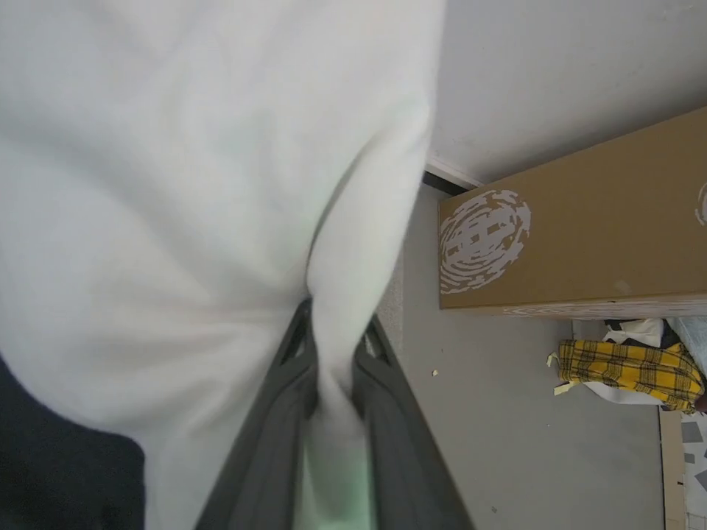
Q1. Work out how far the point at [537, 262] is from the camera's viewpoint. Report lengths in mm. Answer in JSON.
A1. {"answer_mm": 623}

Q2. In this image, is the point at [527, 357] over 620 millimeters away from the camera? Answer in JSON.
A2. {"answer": true}

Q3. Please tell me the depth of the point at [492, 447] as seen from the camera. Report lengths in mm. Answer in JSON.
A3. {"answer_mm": 833}

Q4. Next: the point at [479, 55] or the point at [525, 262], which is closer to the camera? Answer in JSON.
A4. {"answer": "point at [479, 55]"}

